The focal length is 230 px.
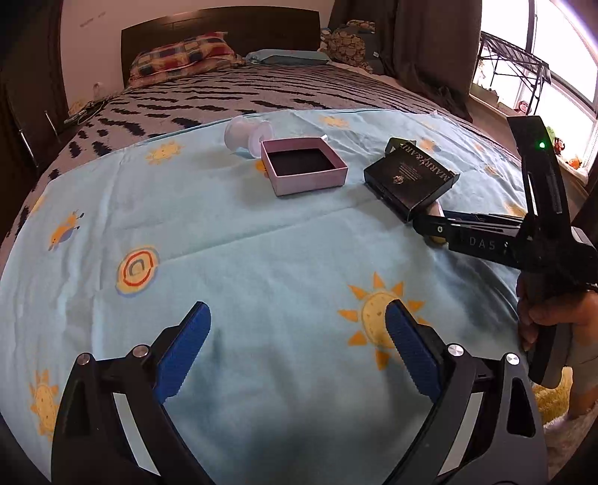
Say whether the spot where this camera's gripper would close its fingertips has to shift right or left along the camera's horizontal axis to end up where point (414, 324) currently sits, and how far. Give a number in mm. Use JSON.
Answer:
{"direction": "right", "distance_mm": 51}

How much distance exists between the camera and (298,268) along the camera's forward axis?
16.4 cm

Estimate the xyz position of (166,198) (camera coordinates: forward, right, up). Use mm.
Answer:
(208, -138, 44)

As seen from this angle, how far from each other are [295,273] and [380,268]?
6.5cm

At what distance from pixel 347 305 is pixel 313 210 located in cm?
9.5

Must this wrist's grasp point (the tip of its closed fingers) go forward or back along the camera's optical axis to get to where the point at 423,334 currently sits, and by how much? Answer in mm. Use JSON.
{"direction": "back", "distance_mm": 51}

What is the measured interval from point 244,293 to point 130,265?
10.3 centimetres

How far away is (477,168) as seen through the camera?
0.316 meters

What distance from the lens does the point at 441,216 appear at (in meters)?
0.171

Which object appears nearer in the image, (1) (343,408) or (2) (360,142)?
(1) (343,408)

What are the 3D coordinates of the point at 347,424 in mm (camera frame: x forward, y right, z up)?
(93, 26, -100)

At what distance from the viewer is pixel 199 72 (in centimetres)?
90.4

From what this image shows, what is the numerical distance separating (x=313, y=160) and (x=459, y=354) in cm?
23.4

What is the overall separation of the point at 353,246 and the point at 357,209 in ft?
0.155

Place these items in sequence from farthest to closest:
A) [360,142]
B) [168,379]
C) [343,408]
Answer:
[360,142], [343,408], [168,379]

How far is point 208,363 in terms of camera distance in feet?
0.366

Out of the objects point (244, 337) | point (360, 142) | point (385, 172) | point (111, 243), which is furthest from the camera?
point (360, 142)

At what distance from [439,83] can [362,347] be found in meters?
1.370

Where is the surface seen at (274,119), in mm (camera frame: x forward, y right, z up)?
(355, -43, 207)

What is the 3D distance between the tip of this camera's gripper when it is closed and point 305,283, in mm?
26

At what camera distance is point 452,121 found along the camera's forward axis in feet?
1.915

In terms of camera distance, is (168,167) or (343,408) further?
(168,167)

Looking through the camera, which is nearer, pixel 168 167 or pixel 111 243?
pixel 111 243

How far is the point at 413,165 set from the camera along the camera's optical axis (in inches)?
8.17

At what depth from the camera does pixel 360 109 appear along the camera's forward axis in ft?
1.467

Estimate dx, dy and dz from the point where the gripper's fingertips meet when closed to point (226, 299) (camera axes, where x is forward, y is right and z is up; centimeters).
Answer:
(1.1, -4.8, -0.4)

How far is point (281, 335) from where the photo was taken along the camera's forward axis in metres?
0.129
